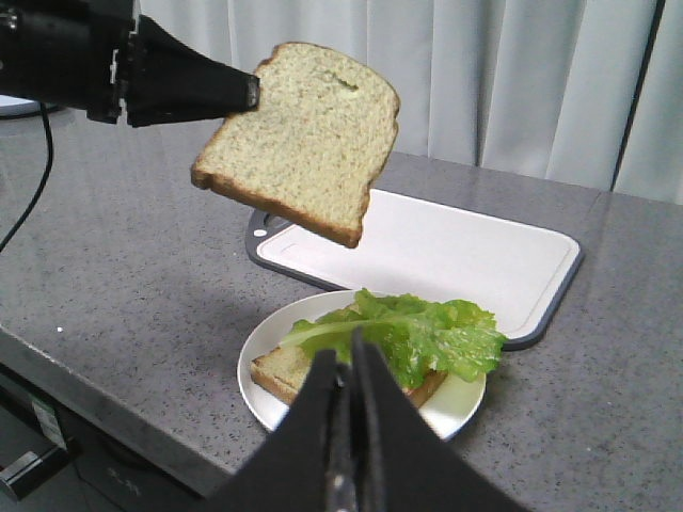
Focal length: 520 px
camera to the cutting board distance pls 57.6 cm
Can you tell how far the plate near (451,405) is from the camera? 37.3 cm
Ignore everything else; how wide is the bread near (302,157)? 9.5 cm
